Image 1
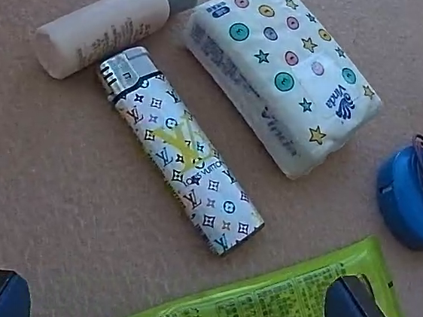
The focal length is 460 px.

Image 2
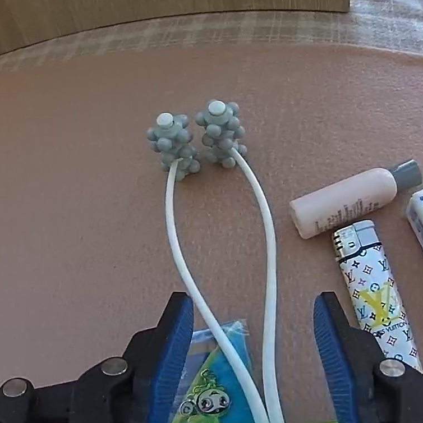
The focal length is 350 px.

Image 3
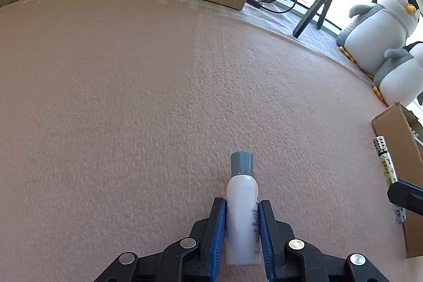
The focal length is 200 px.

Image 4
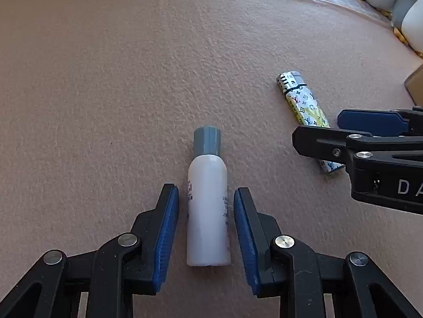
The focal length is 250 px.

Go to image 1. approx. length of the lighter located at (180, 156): 8.1 centimetres
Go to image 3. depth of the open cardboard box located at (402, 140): 24.9 centimetres
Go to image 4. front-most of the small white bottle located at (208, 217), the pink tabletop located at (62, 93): The small white bottle
